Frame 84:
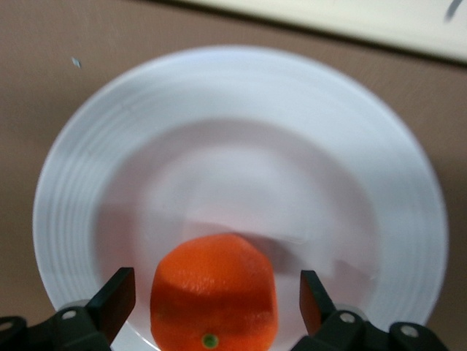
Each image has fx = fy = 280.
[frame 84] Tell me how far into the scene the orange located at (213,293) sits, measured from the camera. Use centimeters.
about 13.4 cm
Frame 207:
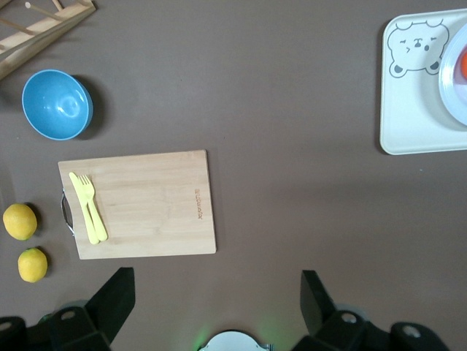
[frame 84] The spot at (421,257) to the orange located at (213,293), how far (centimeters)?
about 11.1 cm
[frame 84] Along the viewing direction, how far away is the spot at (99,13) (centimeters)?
about 15.0 cm
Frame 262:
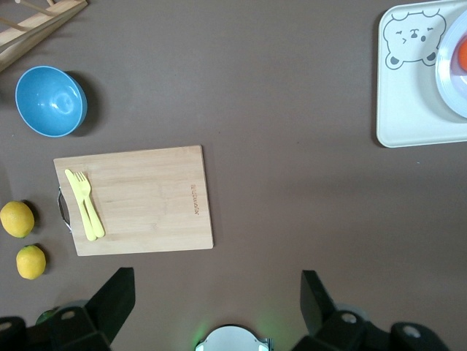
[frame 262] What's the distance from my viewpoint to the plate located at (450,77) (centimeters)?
about 55.3 cm
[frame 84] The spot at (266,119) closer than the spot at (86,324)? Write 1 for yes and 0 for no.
0
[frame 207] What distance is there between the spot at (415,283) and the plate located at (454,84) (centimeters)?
about 44.7 cm
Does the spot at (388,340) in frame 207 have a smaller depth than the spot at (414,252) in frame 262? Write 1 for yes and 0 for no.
1
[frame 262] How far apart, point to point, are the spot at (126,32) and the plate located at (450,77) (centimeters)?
about 64.9 cm
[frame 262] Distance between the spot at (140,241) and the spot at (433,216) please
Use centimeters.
about 66.4 cm
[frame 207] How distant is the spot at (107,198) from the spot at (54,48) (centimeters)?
about 32.8 cm
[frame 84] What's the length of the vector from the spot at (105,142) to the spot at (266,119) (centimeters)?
about 9.2 cm
